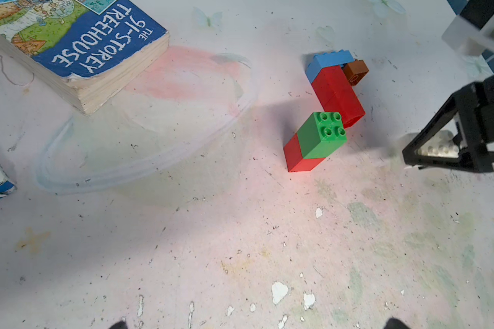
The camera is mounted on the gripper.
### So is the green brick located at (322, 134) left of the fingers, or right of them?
Right, no doubt.

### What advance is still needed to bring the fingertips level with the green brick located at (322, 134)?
The green brick located at (322, 134) is 7.2 in ahead.

